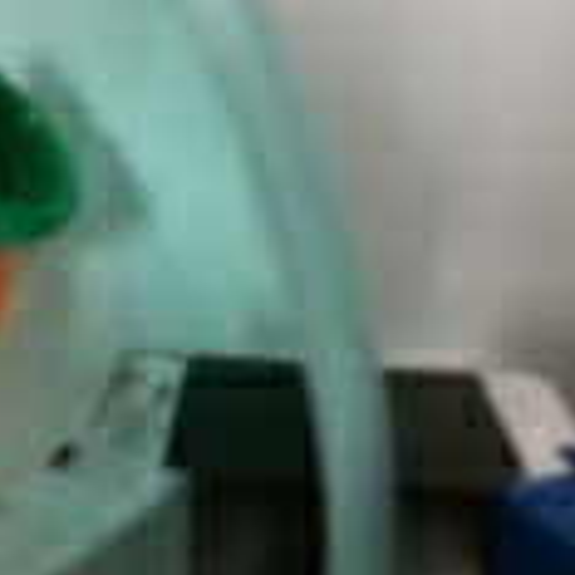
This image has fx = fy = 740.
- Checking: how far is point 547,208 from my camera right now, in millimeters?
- 205 mm
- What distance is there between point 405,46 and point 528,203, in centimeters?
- 5.4 cm
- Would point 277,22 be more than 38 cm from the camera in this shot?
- no
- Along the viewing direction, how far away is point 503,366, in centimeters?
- 21.5 cm
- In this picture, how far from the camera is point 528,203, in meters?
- 0.206 m
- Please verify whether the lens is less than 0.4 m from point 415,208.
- yes
